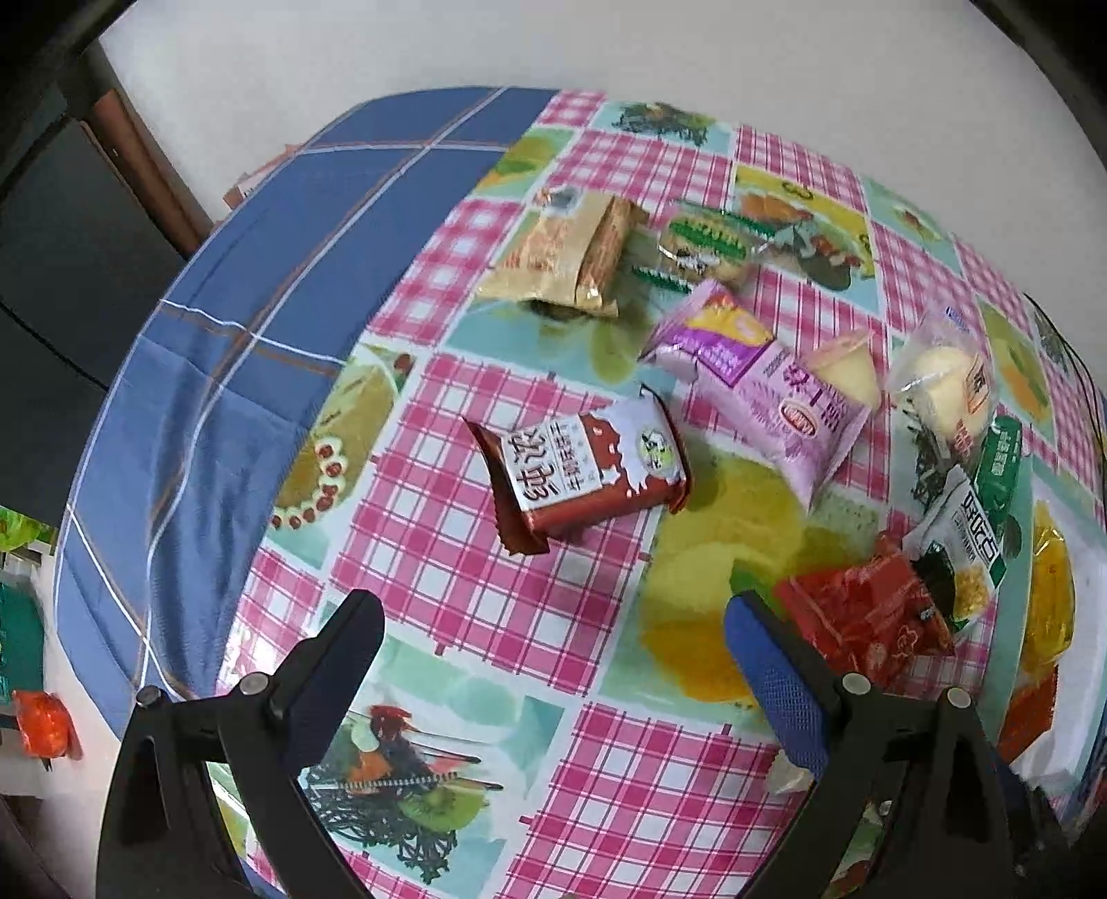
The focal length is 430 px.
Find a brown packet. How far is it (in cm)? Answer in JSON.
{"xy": [562, 476], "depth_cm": 15.4}
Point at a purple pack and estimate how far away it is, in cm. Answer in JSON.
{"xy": [801, 422], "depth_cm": 14.5}
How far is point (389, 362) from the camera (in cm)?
20.1
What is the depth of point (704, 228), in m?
0.194
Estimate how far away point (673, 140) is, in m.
0.253
